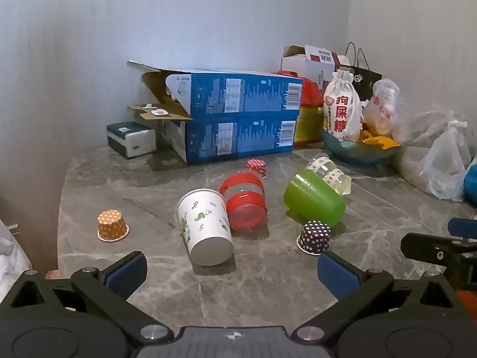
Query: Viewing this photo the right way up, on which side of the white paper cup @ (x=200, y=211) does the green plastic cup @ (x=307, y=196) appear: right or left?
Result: Right
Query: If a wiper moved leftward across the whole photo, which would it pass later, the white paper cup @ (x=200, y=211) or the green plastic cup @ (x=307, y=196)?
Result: The white paper cup
